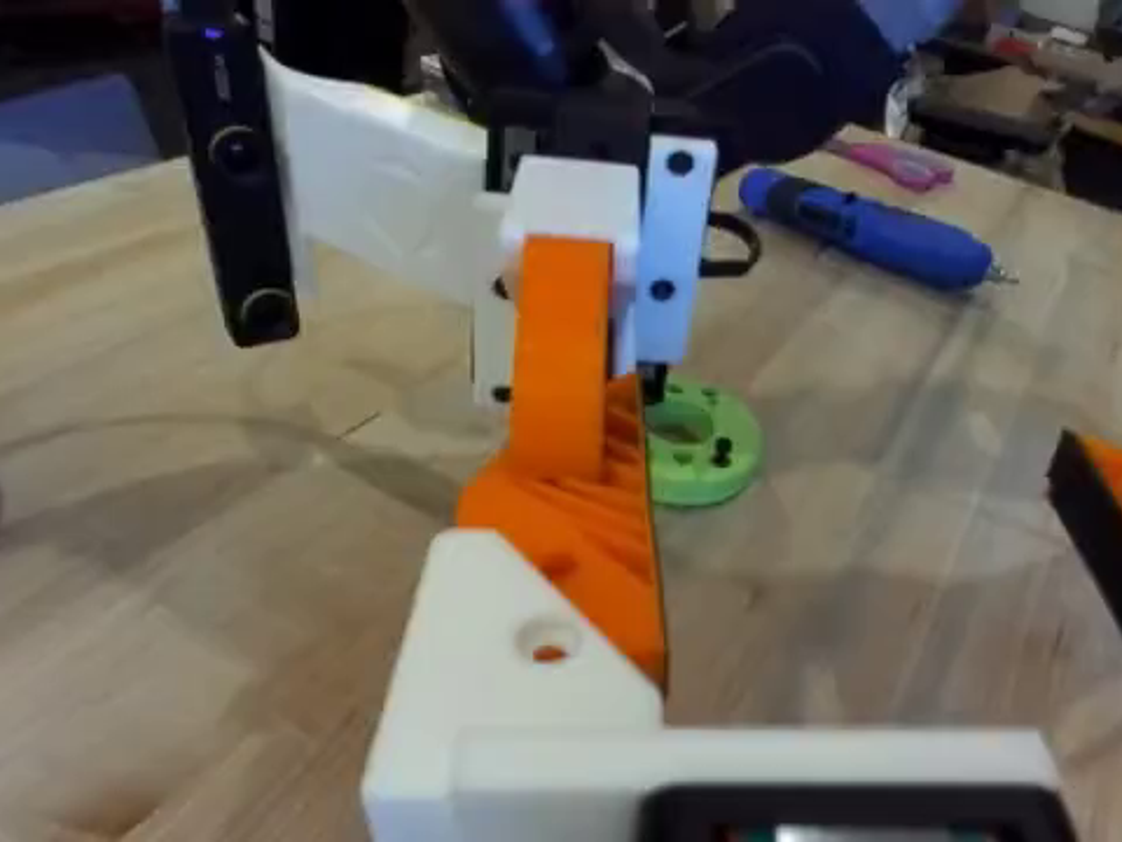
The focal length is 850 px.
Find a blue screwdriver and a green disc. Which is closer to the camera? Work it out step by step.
Blue screwdriver: pixel (910, 244), depth ≈ 64.2 cm
Green disc: pixel (702, 424), depth ≈ 44.8 cm
Depths: 44.8 < 64.2
Answer: green disc
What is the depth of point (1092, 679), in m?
0.37
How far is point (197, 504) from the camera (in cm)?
36.7
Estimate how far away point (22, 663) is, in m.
0.30
